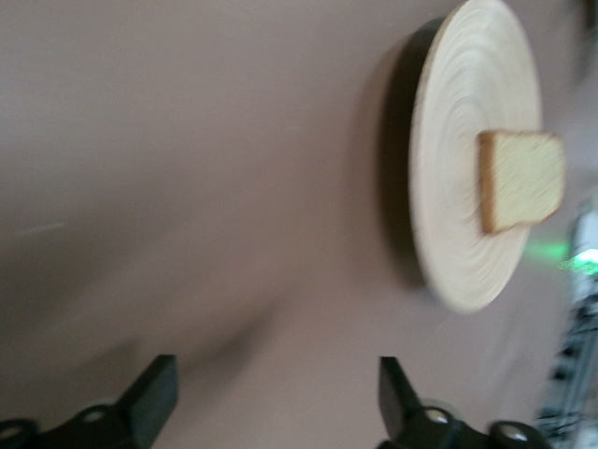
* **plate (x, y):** <466, 234>
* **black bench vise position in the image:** not in the image
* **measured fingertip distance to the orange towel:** orange towel not found
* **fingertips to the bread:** 0.395 metres
